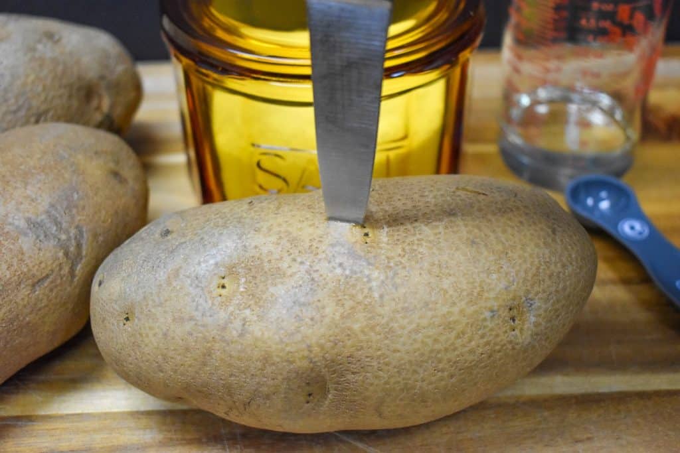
(1) How big is the russet potato at pixel (346, 304) along its longest side? Answer in a sentence.
Solution: It measures roughly 12.6 centimeters.
(2) Can you estimate how wide the russet potato at pixel (346, 304) actually is? Tell me briefly.
Solution: 6.0 centimeters wide.
(3) Distance of the russet potato at pixel (346, 304) from the lens? Tell me briefly.
Solution: Around 29.3 centimeters.
